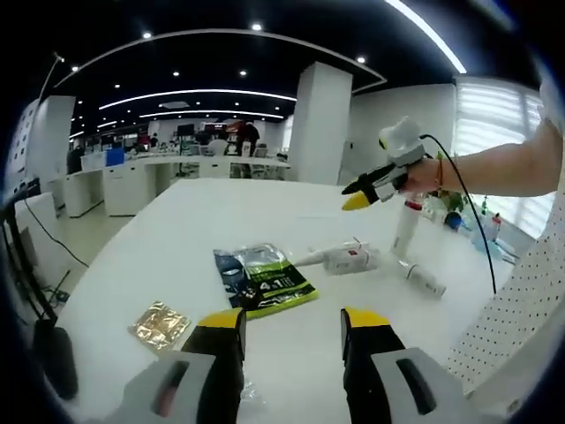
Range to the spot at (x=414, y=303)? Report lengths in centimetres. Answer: About 23.8 cm.
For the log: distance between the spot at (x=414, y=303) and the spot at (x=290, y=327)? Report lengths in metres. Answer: About 0.210 m.
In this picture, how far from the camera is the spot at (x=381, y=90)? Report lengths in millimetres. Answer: About 2488 mm.
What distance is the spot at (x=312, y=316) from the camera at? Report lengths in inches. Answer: About 8.4 in.
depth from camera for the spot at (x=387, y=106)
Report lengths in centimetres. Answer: About 247.0 cm.
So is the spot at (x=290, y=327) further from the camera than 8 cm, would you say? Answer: Yes.
